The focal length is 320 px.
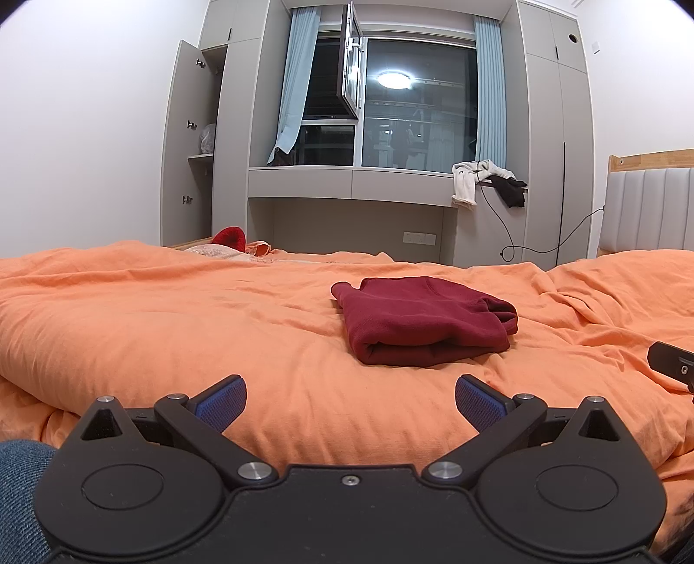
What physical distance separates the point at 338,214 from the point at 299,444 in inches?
93.16

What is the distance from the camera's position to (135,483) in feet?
0.161

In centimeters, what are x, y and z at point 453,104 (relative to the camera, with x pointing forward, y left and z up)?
(240.1, -89.0, 172.5)

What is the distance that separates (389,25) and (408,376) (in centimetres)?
296.3

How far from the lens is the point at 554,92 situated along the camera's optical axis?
5.109 feet

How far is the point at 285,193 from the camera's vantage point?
1946 mm

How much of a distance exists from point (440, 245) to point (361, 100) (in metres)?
1.358

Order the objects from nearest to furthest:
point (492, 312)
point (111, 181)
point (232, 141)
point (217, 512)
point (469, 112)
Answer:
point (217, 512), point (492, 312), point (111, 181), point (232, 141), point (469, 112)

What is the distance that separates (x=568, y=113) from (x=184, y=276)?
2409mm

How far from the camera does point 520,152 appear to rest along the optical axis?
1.851 metres

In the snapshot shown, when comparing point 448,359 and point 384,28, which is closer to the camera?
point 448,359

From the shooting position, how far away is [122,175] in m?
1.394

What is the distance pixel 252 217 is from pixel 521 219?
5.763ft

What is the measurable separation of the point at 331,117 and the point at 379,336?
257.5 centimetres

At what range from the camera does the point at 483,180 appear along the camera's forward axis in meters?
1.801

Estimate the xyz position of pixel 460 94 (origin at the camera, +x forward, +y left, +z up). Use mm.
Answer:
(2361, -955, 1832)

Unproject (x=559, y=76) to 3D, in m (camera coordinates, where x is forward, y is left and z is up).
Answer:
(1.511, -1.444, 1.562)

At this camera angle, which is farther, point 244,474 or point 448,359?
point 448,359

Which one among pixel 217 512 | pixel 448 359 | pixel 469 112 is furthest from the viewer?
pixel 469 112

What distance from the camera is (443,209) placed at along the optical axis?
2.376 m

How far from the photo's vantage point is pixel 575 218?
1.756m

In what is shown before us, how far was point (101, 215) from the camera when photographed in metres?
1.302

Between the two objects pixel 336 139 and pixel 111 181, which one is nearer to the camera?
pixel 111 181
